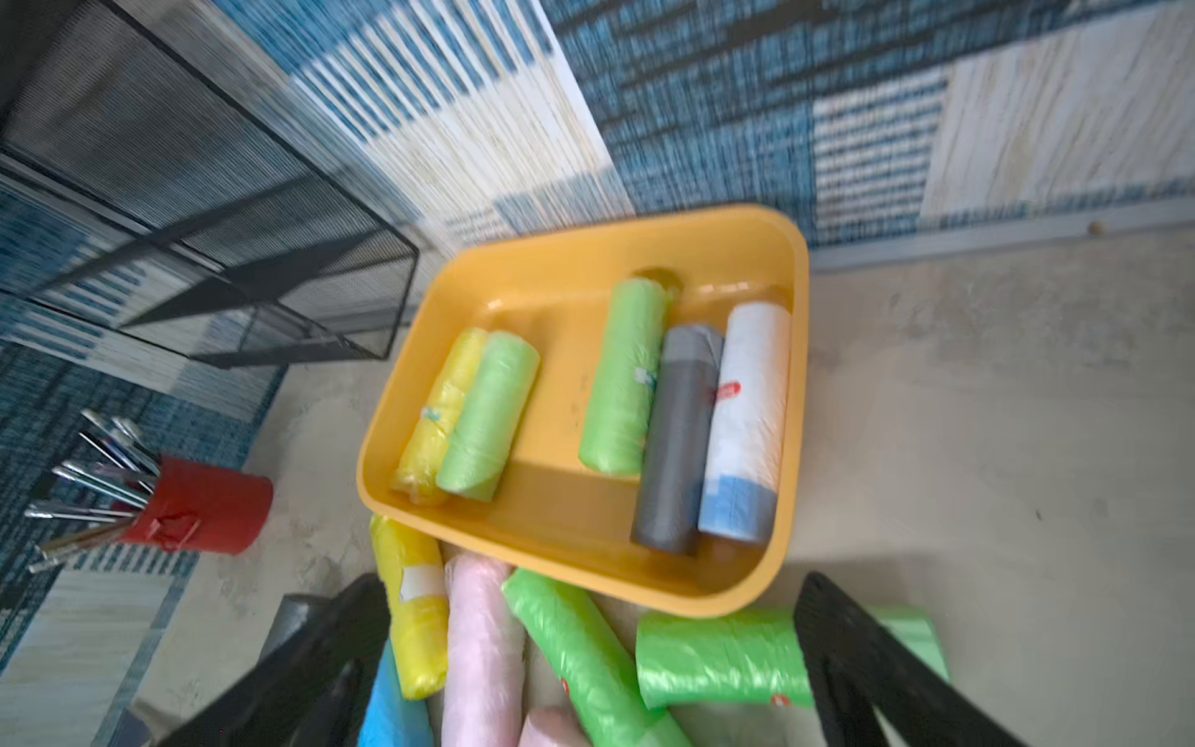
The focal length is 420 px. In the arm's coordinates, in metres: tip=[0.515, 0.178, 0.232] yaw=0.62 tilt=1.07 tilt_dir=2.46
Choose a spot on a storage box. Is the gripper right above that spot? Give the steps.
Storage box: at (569, 284)
Where the gripper would land: (730, 630)
Error right in the picture ≈ -0.113 m
Error up in the picture ≈ 0.276 m
Picture right, in the arm's axes = (cos(yaw), sin(yaw)) = (cos(0.62), sin(0.62)) = (0.814, 0.581)
Picture up, in the arm's axes = (-sin(yaw), cos(yaw)) = (-0.581, 0.814)
Move = error right × picture right + error up × picture up = -0.113 × (0.814, 0.581) + 0.276 × (-0.581, 0.814) = (-0.252, 0.159) m
Target = tip + move = (0.515, 0.178) + (-0.252, 0.159) = (0.263, 0.337) m
Distance to move = √((-0.252)² + 0.159²) = 0.298 m
Lined up (within 0.02 m)? 0.298 ≥ 0.02, so no
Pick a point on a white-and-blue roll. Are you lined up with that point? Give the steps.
White-and-blue roll: at (746, 414)
Where the gripper would land: (730, 630)
Error right in the picture ≈ 0.029 m
Error up in the picture ≈ 0.110 m
Picture right, in the arm's axes = (cos(yaw), sin(yaw)) = (cos(0.62), sin(0.62)) = (0.814, 0.581)
Picture up, in the arm's axes = (-sin(yaw), cos(yaw)) = (-0.581, 0.814)
Move = error right × picture right + error up × picture up = 0.029 × (0.814, 0.581) + 0.110 × (-0.581, 0.814) = (-0.040, 0.106) m
Target = tip + move = (0.515, 0.178) + (-0.040, 0.106) = (0.475, 0.284) m
Distance to move = √((-0.040)² + 0.106²) = 0.113 m
Lined up (within 0.02 m)? 0.113 ≥ 0.02, so no
